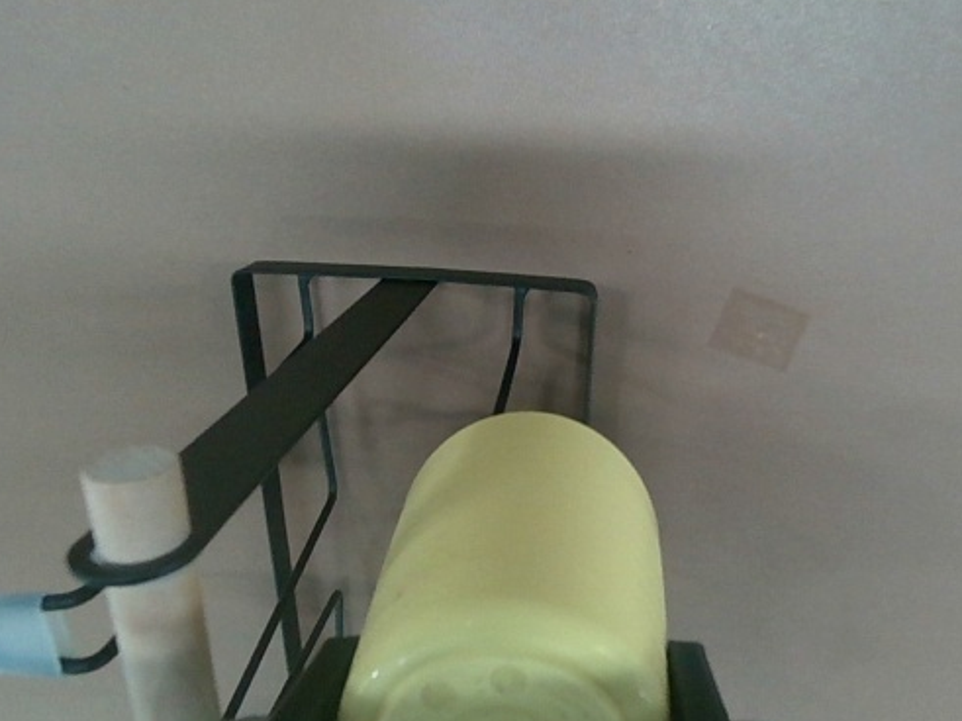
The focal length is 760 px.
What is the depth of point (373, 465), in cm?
30.9
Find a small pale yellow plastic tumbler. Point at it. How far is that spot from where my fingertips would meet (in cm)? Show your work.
Where the fingertips would meet: at (519, 676), depth ≈ 16.4 cm
Small pale yellow plastic tumbler: at (506, 712), depth ≈ 11.8 cm
Forward = object depth − fingertip depth = 11.8 − 16.4 = -4.6 cm
Right of the fingertips ≈ 0.1 cm
Down from the fingertips ≈ -1.1 cm
Distance = √(forward² + right² + down²) = √((-4.6)² + 0.1² + (-1.1)²) = 4.7 cm
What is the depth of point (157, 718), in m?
0.126
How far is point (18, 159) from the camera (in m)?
0.270
